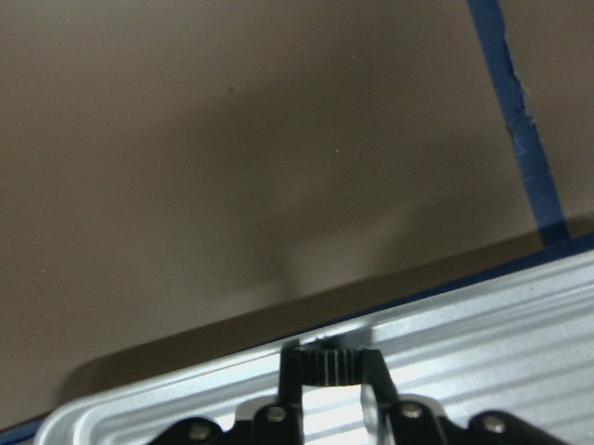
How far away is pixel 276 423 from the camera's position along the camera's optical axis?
0.358ft

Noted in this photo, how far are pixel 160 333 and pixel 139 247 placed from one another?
0.118ft

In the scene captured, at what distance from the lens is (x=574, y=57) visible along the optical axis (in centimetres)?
15.3

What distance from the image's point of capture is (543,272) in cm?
16.5

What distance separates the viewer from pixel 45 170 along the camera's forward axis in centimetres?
17.1

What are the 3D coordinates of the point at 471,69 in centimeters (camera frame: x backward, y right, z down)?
(-15.7, 6.3, -5.6)

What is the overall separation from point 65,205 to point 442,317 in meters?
0.156

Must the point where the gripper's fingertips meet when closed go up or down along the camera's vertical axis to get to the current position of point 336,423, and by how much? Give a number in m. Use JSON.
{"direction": "down", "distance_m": 0.022}

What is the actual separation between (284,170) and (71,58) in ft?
0.302

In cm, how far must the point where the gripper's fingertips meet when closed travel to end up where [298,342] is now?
1.8

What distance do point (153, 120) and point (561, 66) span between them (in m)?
0.152

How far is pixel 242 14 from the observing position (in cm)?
15.9

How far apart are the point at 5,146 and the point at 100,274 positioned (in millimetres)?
64

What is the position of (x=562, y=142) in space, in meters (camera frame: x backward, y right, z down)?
(-0.158, 0.097, -0.030)

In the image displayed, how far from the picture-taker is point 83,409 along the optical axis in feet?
0.572

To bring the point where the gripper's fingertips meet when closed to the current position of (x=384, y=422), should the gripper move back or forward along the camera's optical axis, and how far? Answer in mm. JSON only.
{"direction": "back", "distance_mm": 50}

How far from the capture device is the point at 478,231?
0.166 m

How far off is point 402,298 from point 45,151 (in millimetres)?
153

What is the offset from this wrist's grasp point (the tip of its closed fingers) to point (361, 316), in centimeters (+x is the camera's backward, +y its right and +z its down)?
(-0.8, 1.3, -2.1)

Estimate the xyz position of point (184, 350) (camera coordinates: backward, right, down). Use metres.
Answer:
(-0.176, -0.047, 0.052)

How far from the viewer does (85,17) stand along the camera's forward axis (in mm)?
163

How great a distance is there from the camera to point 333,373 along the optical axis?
0.482 ft
